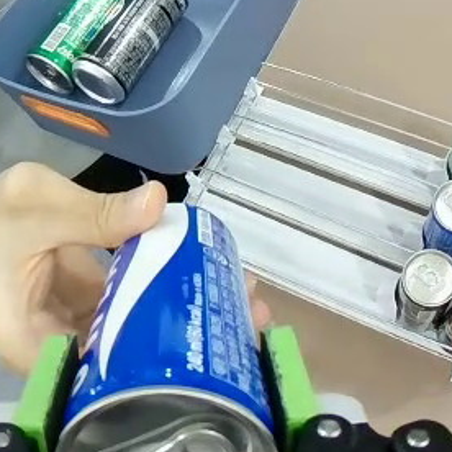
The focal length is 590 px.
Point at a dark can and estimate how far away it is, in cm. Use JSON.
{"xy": [130, 40], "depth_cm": 47.9}
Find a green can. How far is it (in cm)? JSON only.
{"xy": [49, 64], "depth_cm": 47.9}
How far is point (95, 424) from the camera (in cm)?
11.1
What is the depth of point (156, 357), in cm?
11.7
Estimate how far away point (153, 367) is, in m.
0.12
